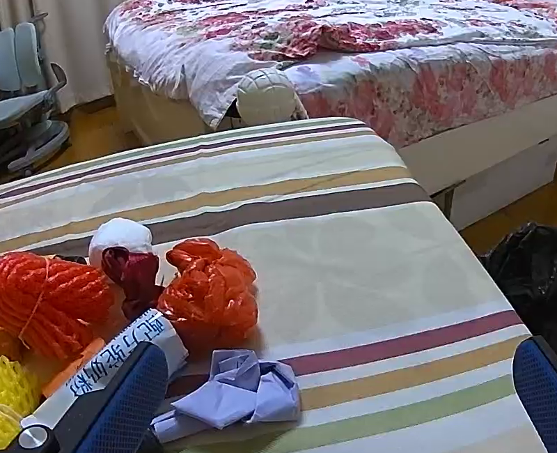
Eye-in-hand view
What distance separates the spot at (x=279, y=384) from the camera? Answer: About 189 millimetres.
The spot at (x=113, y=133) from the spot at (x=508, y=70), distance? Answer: About 2072 millimetres.
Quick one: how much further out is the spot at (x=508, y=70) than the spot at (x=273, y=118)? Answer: About 291 millimetres.
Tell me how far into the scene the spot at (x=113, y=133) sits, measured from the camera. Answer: About 2302 millimetres.
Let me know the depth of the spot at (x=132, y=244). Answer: About 263 millimetres.
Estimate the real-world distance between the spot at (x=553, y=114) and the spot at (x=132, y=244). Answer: About 1393 millimetres.
